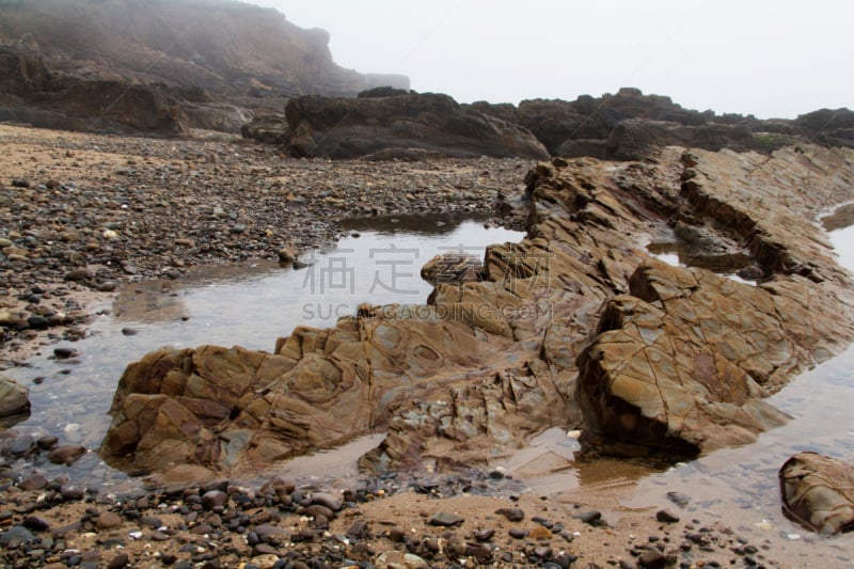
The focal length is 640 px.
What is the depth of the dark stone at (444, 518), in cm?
473.8
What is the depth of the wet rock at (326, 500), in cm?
503.1
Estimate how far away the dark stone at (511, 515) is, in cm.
482.0
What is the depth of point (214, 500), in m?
5.000
